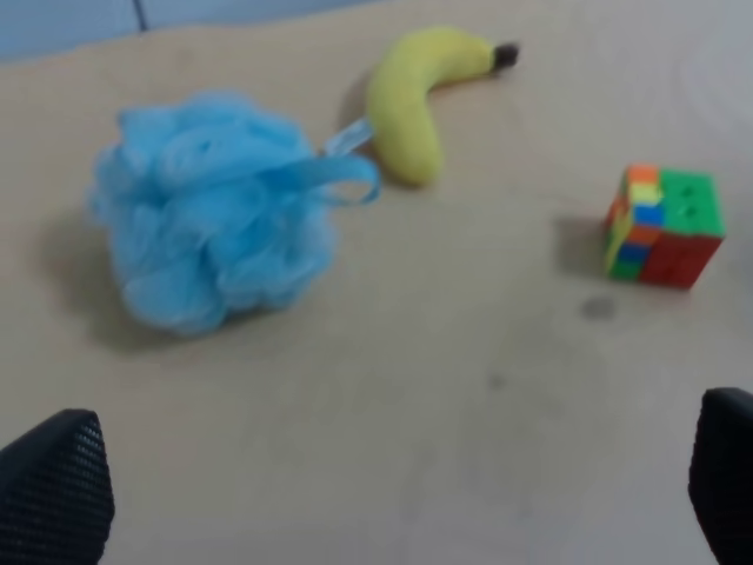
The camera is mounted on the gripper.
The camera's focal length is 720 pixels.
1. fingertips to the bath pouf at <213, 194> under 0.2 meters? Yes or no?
no
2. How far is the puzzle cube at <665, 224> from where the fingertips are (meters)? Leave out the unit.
0.366
